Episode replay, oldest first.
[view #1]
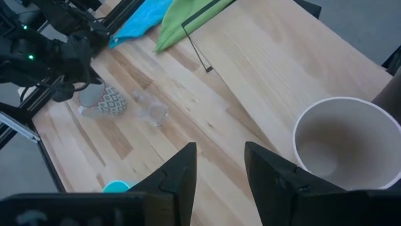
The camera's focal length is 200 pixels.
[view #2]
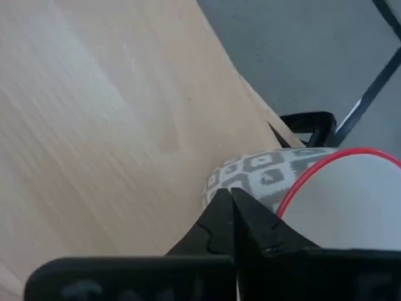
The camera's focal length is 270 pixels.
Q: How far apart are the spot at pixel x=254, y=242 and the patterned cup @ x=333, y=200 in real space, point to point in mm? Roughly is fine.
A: 89 millimetres
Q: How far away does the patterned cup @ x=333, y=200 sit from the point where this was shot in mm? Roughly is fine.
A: 138 millimetres
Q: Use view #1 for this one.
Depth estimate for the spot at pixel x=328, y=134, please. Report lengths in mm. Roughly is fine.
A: 239 millimetres
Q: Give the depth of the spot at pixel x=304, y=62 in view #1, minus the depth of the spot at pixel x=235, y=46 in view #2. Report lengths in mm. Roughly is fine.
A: -936 millimetres
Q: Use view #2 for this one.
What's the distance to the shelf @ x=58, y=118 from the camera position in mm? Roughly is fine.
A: 167 millimetres
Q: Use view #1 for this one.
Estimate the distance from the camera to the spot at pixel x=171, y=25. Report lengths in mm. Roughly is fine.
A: 658 millimetres
